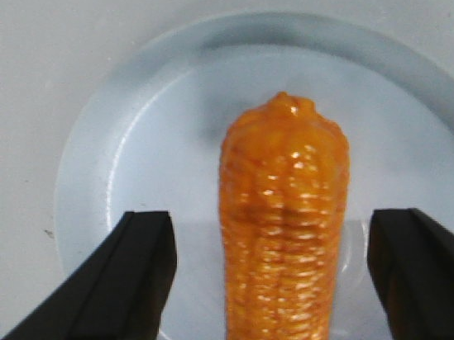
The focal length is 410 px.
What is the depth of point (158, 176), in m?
0.171
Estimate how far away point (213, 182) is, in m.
0.167
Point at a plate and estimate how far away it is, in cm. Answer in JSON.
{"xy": [142, 152], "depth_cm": 17.0}
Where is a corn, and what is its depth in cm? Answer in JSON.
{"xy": [284, 171], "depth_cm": 11.7}
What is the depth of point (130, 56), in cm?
15.5
